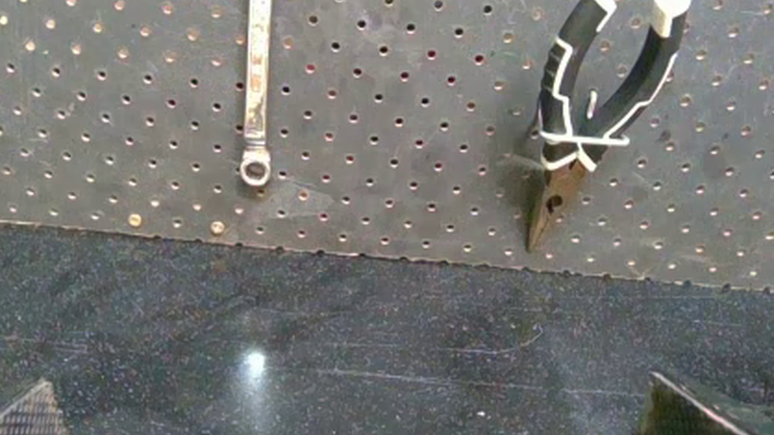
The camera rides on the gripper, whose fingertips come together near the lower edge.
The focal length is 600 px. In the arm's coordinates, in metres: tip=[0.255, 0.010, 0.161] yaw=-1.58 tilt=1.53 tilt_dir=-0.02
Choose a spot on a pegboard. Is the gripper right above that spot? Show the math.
Pegboard: pixel (34, 43)
Spot straight below the gripper: below the image
Gap right in the image ≈ -0.182 m
Gap up in the image ≈ 0.255 m
Image right, in the arm's axes = (cos(yaw), sin(yaw)) = (cos(-1.58), sin(-1.58)) = (-0.009, -1.000)
Image up, in the arm's axes = (-sin(yaw), cos(yaw)) = (1.000, -0.009)
Move = gap right × image right + gap up × image up = -0.182 × (-0.009, -1.000) + 0.255 × (1.000, -0.009) = (0.257, 0.180) m
New position = tip + move = (0.255, 0.010) + (0.257, 0.180) = (0.512, 0.190) m
Distance to move = √(0.257² + 0.180²) = 0.314 m
Lined up (within 0.02 m)? 0.314 ≥ 0.02, so no
